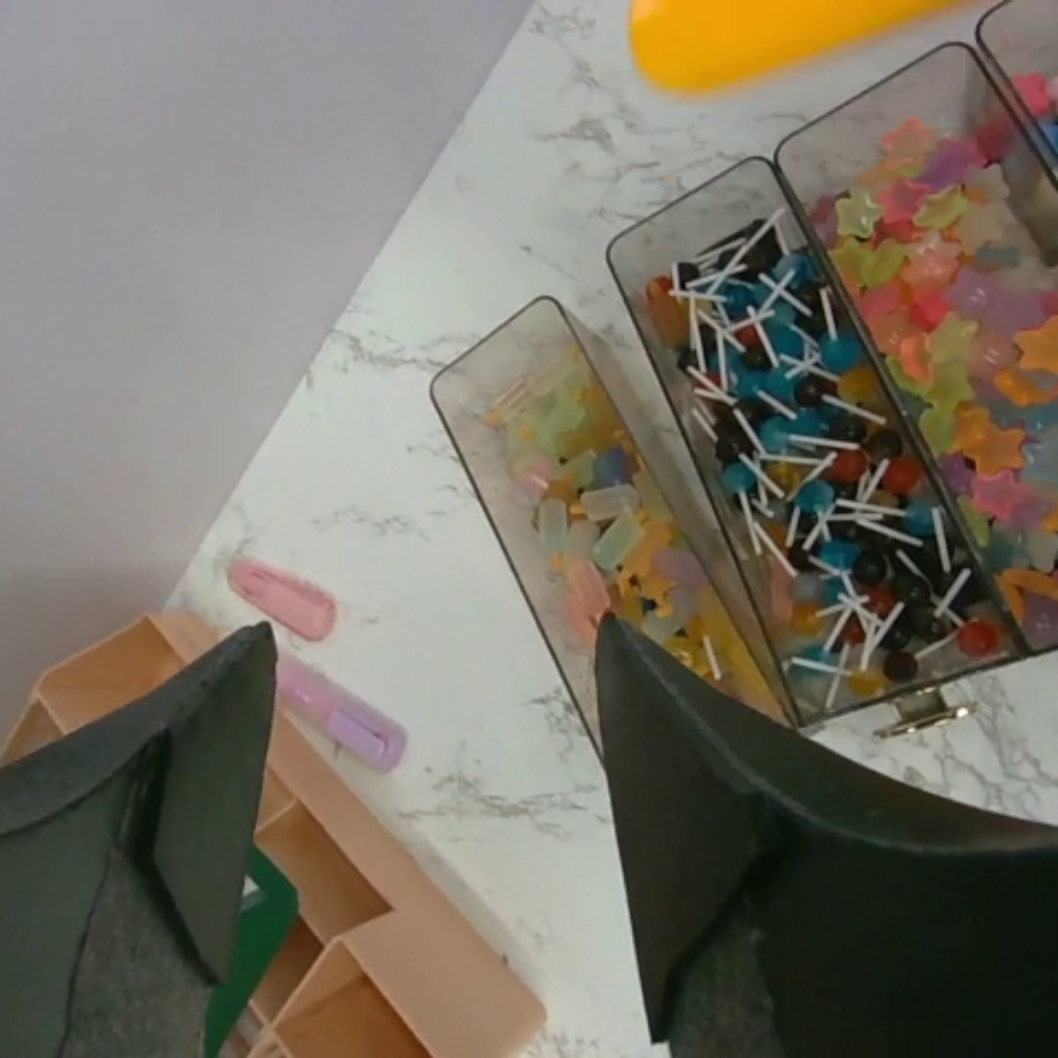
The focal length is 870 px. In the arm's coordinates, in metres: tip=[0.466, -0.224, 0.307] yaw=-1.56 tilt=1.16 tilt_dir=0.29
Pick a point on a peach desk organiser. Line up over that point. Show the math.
Peach desk organiser: pixel (382, 975)
Where the gripper would land: (769, 677)
Error right in the image ≈ -0.159 m
Error up in the image ≈ -0.128 m
Image right, in the arm's axes = (cos(yaw), sin(yaw)) = (cos(-1.56), sin(-1.56)) = (0.011, -1.000)
Image up, in the arm's axes = (-sin(yaw), cos(yaw)) = (1.000, 0.011)
Move = error right × image right + error up × image up = -0.159 × (0.011, -1.000) + (-0.128) × (1.000, 0.011) = (-0.130, 0.158) m
New position = tip + move = (0.466, -0.224) + (-0.130, 0.158) = (0.336, -0.066) m
Distance to move = √((-0.130)² + 0.158²) = 0.205 m
Lined up to begin with (within 0.02 m)? 0.205 ≥ 0.02, so no
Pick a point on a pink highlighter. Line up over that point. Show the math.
Pink highlighter: pixel (353, 726)
Where the gripper would land: (769, 677)
Error right in the image ≈ -0.224 m
Error up in the image ≈ -0.023 m
Image right, in the arm's axes = (cos(yaw), sin(yaw)) = (cos(-1.56), sin(-1.56)) = (0.011, -1.000)
Image up, in the arm's axes = (-sin(yaw), cos(yaw)) = (1.000, 0.011)
Move = error right × image right + error up × image up = -0.224 × (0.011, -1.000) + (-0.023) × (1.000, 0.011) = (-0.025, 0.224) m
New position = tip + move = (0.466, -0.224) + (-0.025, 0.224) = (0.441, 0.000) m
Distance to move = √((-0.025)² + 0.224²) = 0.225 m
Lined up to begin with (within 0.02 m)? 0.225 ≥ 0.02, so no
